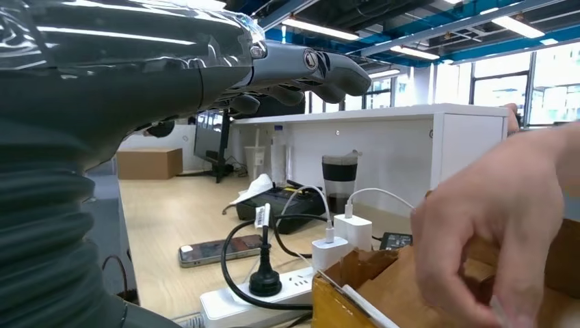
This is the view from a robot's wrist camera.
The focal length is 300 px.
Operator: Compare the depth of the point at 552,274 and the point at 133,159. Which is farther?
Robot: The point at 133,159.
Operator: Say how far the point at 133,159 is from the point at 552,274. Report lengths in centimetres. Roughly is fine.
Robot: ~139 centimeters.
